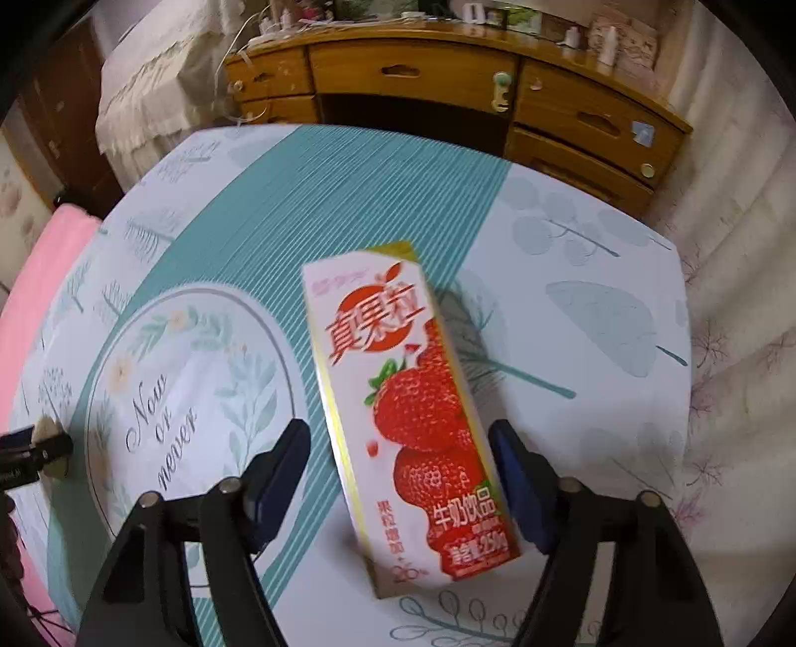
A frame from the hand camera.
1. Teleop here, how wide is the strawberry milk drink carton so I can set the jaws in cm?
4.8 cm
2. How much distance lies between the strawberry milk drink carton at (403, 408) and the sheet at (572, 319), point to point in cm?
12.0 cm
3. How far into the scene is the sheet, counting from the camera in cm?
15.6 cm
